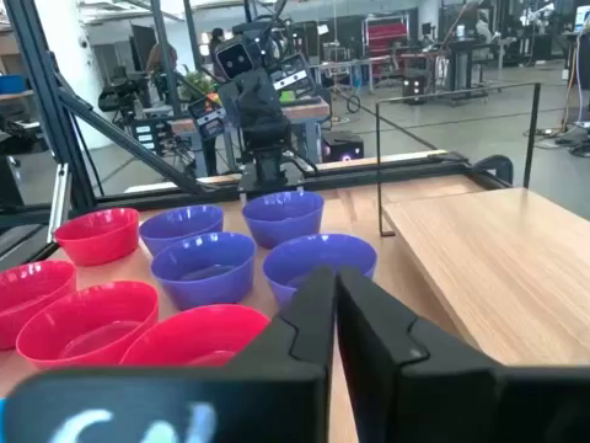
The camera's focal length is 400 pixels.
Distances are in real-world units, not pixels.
[request] I'm wondering how far pixel (369, 314) is from pixel (188, 201).
[reply] approx. 89.2 centimeters
[request] Work out how far pixel (192, 250) is from the camera's viewpoint.
[reply] approx. 60.4 centimeters
[request] What's the distance between pixel (189, 201) and pixel (160, 330)?
[reply] approx. 55.7 centimeters
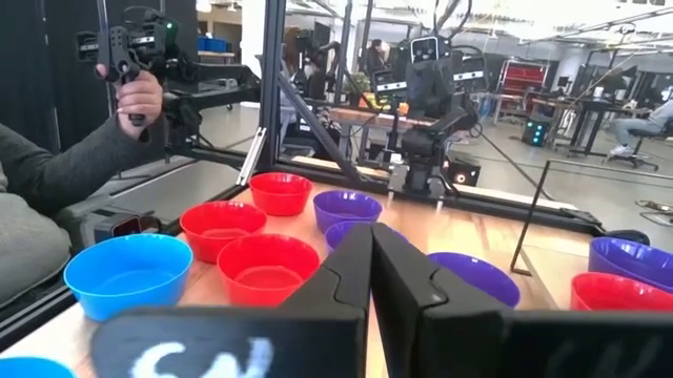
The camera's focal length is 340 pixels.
[request] I'm wondering how far pixel (184, 340) is from pixel (100, 238).
[reply] approx. 54.3 centimeters
[request] Work out how far pixel (60, 300) is from the camera's viewpoint.
[reply] approx. 41.5 centimeters
[request] What's the distance between pixel (204, 247) and pixel (319, 279)?
[reply] approx. 50.2 centimeters
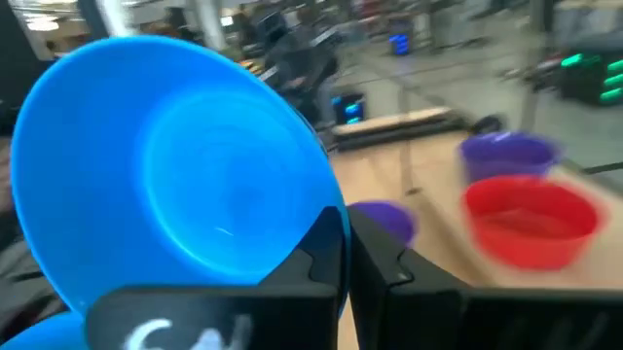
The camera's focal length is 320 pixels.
[request] I'm wondering how far pixel (344, 217) is from pixel (309, 78).
[reply] approx. 47.6 centimeters
[request] Work out how far pixel (312, 192) is from the camera's viewpoint.
[reply] approx. 13.8 centimeters
[request] What's the distance between pixel (286, 59) and pixel (372, 193)?
[reply] approx. 32.6 centimeters
